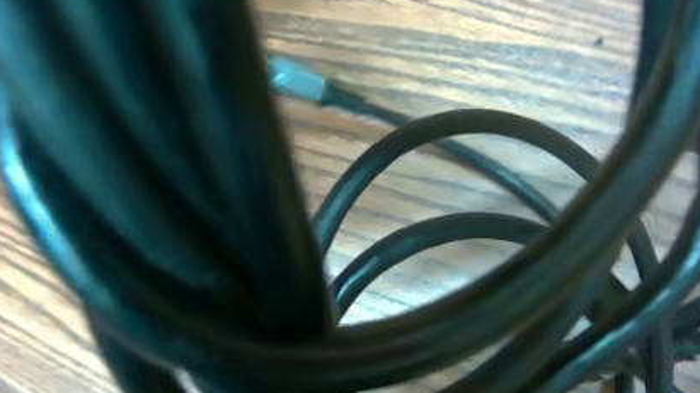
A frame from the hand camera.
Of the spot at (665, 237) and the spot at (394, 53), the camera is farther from the spot at (394, 53).
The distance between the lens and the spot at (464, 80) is 20 cm.
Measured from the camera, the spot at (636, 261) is 17 cm away.
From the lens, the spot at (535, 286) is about 6 cm away.
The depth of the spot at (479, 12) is 21 cm.
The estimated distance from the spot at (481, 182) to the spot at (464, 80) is 4 cm.
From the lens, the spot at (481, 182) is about 19 cm away.
